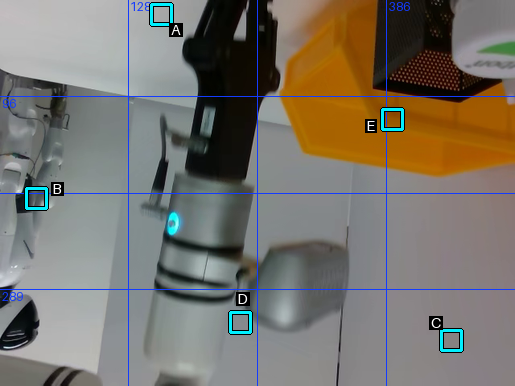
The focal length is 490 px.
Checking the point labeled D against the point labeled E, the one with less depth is the point labeled E.
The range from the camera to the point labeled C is 61.3 cm.
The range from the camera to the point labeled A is 51.1 cm.
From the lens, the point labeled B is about 220.5 cm away.
